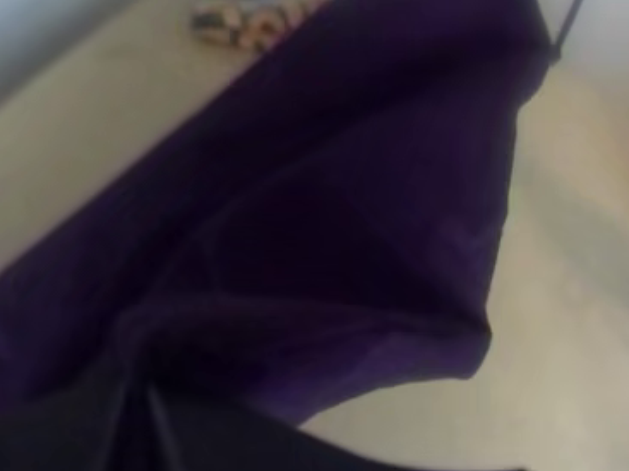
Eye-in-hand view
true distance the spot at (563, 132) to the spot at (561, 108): 4.1 centimeters.
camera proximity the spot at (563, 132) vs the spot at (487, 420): The spot at (487, 420).
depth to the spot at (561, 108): 62.7 centimeters.
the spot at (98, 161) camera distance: 47.7 centimeters.
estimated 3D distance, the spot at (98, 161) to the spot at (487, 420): 37.8 centimeters.
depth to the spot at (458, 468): 38.6 centimeters.
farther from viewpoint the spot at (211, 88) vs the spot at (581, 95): The spot at (581, 95).
